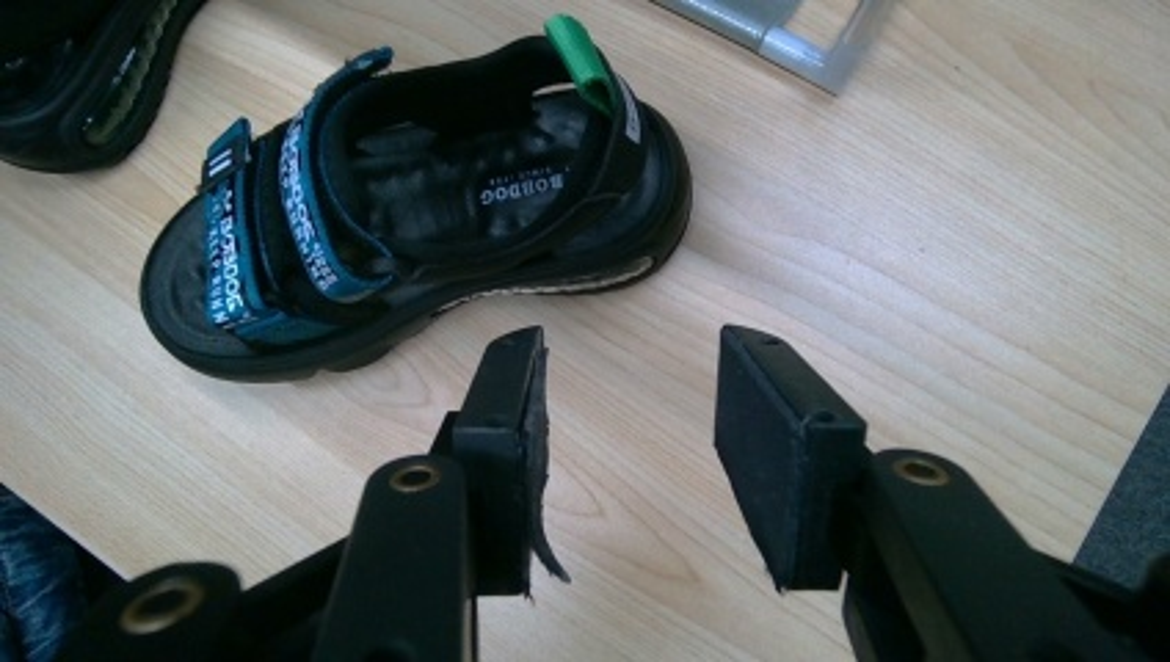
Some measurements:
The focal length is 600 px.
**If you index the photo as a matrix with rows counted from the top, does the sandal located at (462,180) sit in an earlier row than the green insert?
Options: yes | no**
no

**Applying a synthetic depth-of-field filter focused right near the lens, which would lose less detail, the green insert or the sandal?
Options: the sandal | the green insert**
the green insert

